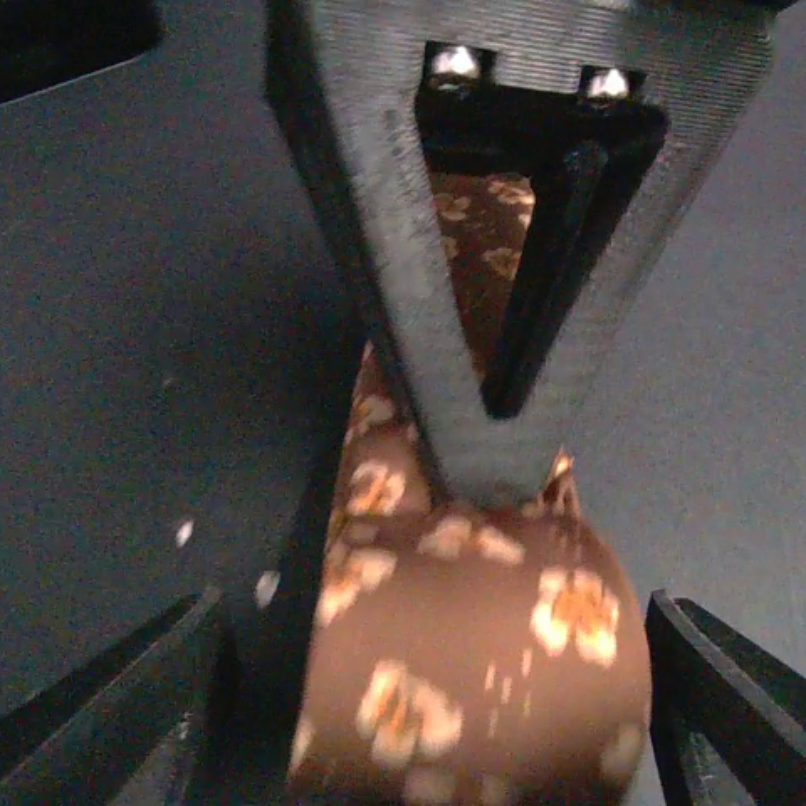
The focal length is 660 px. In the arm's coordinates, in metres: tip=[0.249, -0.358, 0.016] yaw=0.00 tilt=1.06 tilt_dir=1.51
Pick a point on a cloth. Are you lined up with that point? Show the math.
Cloth: at (482, 675)
Where the gripper would land, going straight down: (437, 635)
Error right in the image ≈ 0.003 m
Error up in the image ≈ -0.011 m
Image right, in the arm's axes = (cos(yaw), sin(yaw)) = (cos(0.00), sin(0.00)) = (1.000, 0.000)
Image up, in the arm's axes = (-sin(yaw), cos(yaw)) = (0.000, 1.000)
Move = error right · image right + error up · image up = 0.003 · (1.000, 0.000) + (-0.011) · (0.000, 1.000) = (0.003, -0.011) m
New position = tip + move = (0.249, -0.358) + (0.003, -0.011) = (0.252, -0.369) m
Length of the move = √(0.003² + (-0.011)²) = 0.011 m
Lined up (within 0.02 m)? 0.011 < 0.02, so yes
